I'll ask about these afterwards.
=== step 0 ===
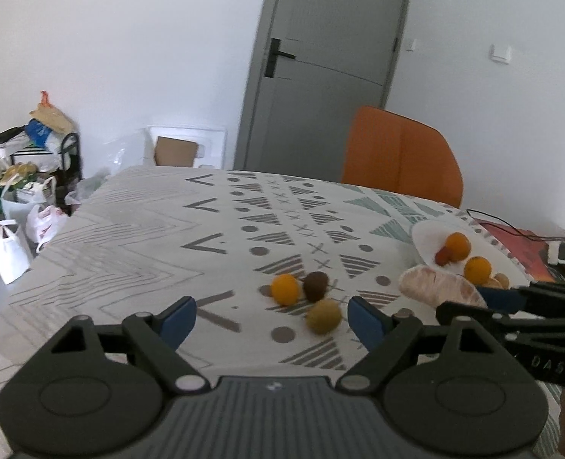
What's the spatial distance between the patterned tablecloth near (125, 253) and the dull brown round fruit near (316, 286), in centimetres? As the crow flies, the patterned tablecloth near (125, 253) to the dull brown round fruit near (316, 286) is 17.7 cm.
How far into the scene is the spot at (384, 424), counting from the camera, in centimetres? Looking through the camera, the spot at (384, 424) is about 4.4 cm away.
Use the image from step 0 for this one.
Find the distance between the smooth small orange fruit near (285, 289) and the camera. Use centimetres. The camera depth at the smooth small orange fruit near (285, 289) is 22.3 cm.
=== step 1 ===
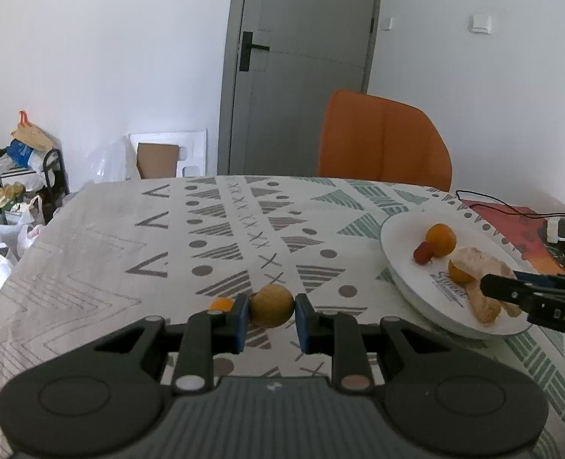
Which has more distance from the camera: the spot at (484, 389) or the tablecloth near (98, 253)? As for the tablecloth near (98, 253) and the spot at (484, 389), the farther away is the tablecloth near (98, 253).
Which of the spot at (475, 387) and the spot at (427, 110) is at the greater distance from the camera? Looking at the spot at (475, 387) and the spot at (427, 110), the one further back is the spot at (427, 110).
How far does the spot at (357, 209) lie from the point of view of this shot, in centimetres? Along the camera's viewing axis, the spot at (357, 209) is 40.0 cm out.
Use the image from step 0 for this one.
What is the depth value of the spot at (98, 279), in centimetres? The estimated depth of the spot at (98, 279) from the camera is 19.7 cm.
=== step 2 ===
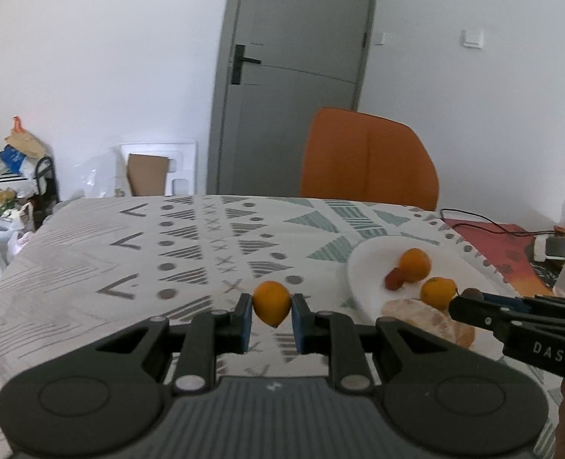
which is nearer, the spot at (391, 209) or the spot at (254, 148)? For the spot at (391, 209) versus the spot at (254, 148), closer to the camera is the spot at (391, 209).
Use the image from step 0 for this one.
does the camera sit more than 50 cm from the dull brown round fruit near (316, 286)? nope
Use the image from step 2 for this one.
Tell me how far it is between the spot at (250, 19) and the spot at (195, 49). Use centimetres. From the spot at (250, 19) to the spot at (195, 49) it is 34.9 cm.
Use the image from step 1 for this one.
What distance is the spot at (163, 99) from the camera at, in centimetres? The estimated depth of the spot at (163, 99) from the camera is 135.1 cm.
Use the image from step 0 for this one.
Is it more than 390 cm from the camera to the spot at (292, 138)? nope
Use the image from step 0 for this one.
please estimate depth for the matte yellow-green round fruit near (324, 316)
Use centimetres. The matte yellow-green round fruit near (324, 316) appears at a camera distance of 20.2 cm.
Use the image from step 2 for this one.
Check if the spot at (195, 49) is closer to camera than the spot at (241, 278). nope
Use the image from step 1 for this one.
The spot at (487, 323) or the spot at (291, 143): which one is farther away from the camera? Of the spot at (487, 323) and the spot at (291, 143), the more remote from the camera is the spot at (291, 143).
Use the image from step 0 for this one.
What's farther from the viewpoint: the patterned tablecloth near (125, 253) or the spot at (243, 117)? Depth comparison of the patterned tablecloth near (125, 253) and the spot at (243, 117): the farther is the spot at (243, 117).
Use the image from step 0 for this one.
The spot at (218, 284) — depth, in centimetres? The spot at (218, 284) lies at roughly 22.9 cm from the camera.
